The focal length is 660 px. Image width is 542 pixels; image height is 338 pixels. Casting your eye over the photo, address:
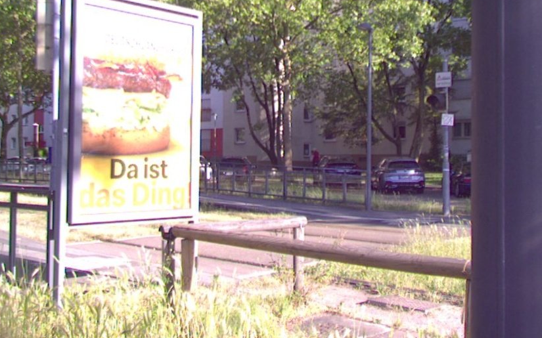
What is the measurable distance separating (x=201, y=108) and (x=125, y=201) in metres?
1.19

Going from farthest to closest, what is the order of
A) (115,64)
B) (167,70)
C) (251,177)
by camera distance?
(251,177), (167,70), (115,64)

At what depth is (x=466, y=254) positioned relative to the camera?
8601 millimetres

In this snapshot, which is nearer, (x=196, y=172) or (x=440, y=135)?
(x=196, y=172)

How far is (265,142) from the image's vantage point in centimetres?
5137

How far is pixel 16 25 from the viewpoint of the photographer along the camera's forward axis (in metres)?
31.1

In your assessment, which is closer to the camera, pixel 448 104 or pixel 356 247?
pixel 356 247

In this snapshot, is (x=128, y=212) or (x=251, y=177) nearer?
(x=128, y=212)

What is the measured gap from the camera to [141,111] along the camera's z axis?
19.1 feet

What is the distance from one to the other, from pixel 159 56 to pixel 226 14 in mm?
23161

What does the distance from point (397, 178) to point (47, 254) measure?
18.5 metres

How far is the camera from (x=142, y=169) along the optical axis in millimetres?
5847

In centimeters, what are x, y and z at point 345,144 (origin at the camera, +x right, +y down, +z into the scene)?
(519, -170, 4580)

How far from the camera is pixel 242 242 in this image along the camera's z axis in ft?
35.6

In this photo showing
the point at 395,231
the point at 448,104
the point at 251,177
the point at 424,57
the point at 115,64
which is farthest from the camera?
the point at 448,104

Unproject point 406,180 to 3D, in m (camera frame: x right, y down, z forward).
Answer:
(5.35, 0.43, 25.85)

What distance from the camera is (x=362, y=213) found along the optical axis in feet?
52.4

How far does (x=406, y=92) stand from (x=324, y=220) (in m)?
35.3

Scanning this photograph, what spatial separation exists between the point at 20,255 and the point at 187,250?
2.28m

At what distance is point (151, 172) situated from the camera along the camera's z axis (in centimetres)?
590

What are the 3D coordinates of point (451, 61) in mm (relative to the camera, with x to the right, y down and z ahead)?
(11366, -6614, 40824)

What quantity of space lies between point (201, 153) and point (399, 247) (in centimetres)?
437

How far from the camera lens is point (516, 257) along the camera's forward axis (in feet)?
28.0
